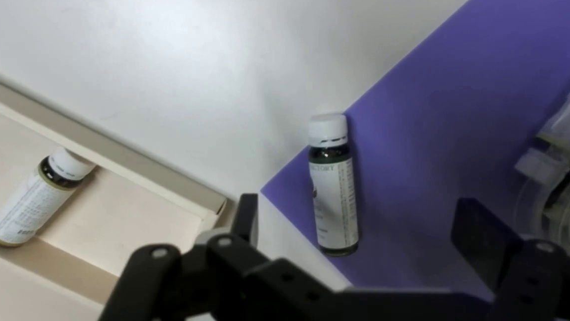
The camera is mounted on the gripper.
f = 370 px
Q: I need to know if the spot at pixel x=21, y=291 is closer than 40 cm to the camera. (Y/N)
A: Y
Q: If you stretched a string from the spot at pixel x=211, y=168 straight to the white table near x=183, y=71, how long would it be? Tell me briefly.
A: My estimate is 5.8 cm.
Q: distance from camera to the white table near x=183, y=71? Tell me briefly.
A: I'd say 20.9 cm.
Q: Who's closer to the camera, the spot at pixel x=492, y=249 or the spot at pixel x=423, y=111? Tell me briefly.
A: The spot at pixel x=492, y=249 is the nearer one.
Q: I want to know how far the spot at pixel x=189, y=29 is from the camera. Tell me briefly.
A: The depth is 20.3 cm.
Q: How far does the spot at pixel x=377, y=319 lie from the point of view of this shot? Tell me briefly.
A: Approximately 7.7 cm.
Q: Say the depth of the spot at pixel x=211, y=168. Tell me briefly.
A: Its depth is about 22.3 cm.
